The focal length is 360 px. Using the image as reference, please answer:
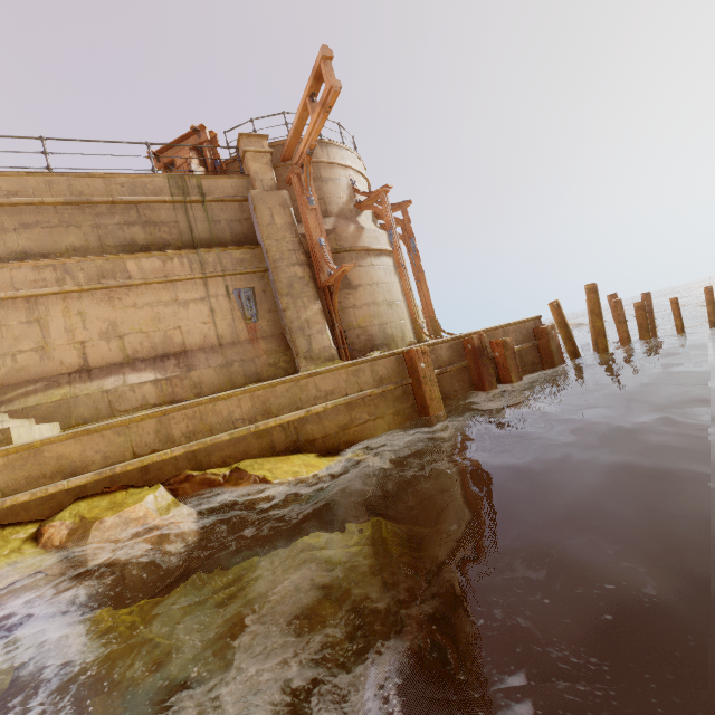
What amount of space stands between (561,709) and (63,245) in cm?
1089

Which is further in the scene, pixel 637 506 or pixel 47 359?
pixel 47 359

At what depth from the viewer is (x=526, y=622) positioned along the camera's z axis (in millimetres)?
2855

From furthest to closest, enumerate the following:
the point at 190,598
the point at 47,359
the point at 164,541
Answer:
1. the point at 47,359
2. the point at 164,541
3. the point at 190,598

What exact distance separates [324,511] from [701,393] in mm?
8004

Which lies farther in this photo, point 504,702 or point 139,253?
point 139,253

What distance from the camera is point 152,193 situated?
29.6 ft

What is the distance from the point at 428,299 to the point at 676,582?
10075 millimetres

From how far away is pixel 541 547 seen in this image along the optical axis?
3.74 m

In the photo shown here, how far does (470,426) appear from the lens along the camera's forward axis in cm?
852

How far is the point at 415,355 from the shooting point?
756 cm

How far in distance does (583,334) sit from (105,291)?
32258 millimetres

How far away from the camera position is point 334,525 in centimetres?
560

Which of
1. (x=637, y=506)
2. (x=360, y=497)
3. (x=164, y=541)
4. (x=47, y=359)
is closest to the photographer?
(x=637, y=506)

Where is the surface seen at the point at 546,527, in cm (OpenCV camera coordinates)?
(216, 194, 407)

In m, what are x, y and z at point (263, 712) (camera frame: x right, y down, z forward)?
(-0.57, 2.14, 2.16)

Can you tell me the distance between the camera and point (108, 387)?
299 inches

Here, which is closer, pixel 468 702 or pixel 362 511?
pixel 468 702

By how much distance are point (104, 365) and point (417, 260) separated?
9.45m

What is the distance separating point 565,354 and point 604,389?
1202 centimetres

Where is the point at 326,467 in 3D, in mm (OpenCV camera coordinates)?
(-543, 1945, 6320)

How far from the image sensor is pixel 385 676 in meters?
2.32

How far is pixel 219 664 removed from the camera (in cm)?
252
